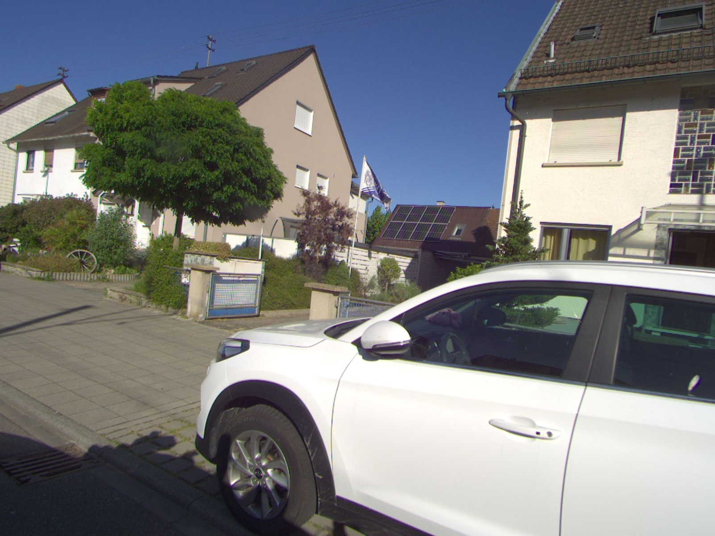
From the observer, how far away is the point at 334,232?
13.0 metres

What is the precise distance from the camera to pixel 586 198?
10341 mm

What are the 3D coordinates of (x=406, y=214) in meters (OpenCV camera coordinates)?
(3.47, -3.65, 31.19)

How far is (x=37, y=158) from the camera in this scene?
25.4 metres

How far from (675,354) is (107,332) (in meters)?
7.36

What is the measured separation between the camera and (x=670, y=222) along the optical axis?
9.23 m

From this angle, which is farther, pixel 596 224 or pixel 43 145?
pixel 43 145

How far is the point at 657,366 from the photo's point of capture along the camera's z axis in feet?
5.41

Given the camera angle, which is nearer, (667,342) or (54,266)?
(667,342)

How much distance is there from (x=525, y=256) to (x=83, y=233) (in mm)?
14024

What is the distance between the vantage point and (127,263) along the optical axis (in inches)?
577

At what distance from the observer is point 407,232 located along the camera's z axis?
29.7 metres

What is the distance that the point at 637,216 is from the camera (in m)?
9.76

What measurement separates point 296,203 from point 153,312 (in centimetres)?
1270

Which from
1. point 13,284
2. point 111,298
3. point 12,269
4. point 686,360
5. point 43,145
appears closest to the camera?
point 686,360

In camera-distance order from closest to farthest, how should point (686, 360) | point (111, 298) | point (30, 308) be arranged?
1. point (686, 360)
2. point (30, 308)
3. point (111, 298)

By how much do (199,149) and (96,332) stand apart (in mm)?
3761

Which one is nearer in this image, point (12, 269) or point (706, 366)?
point (706, 366)

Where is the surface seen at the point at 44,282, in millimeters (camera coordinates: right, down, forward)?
(-8351, 376, 11949)

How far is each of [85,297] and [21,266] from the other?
4147mm

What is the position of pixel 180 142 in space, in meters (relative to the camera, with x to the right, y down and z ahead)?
(-3.43, -2.34, 8.68)

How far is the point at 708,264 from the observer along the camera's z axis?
1169 cm

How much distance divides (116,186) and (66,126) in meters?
20.3
